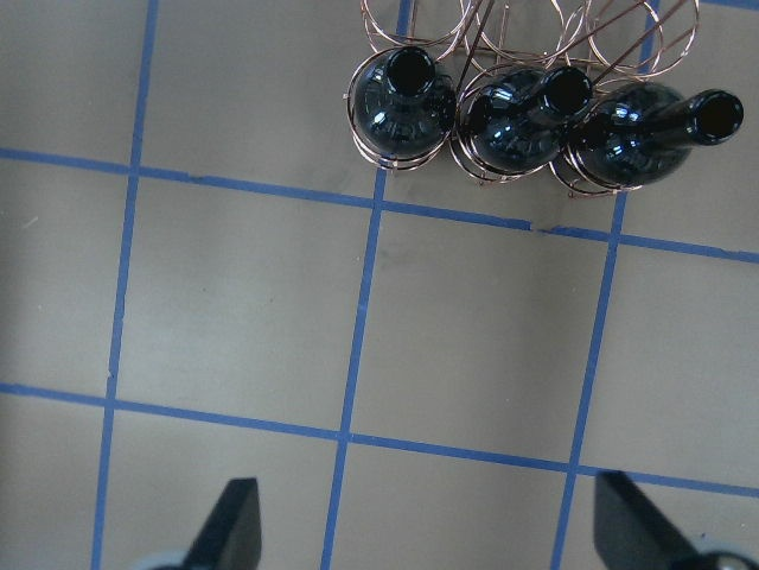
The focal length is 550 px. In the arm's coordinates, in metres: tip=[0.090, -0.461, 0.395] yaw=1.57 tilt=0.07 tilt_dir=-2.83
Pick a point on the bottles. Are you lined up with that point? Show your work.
Bottles: at (522, 113)
Spot straight below the gripper: (404, 331)
Gap right in the picture ~ 0.074 m
Gap up in the picture ~ 0.161 m
Picture right, in the arm's axes = (cos(yaw), sin(yaw)) = (cos(1.57), sin(1.57)) = (0.001, 1.000)
Picture up, in the arm's axes = (-sin(yaw), cos(yaw)) = (-1.000, 0.001)
Move = gap right * picture right + gap up * picture up = 0.074 * (0.001, 1.000) + 0.161 * (-1.000, 0.001) = (-0.161, 0.074) m
Goal = tip + move = (0.090, -0.461) + (-0.161, 0.074) = (-0.071, -0.387) m
Distance to move = sqrt((-0.161)**2 + 0.074**2) = 0.177 m
Lined up (within 0.02 m)? 0.177 >= 0.02, so no
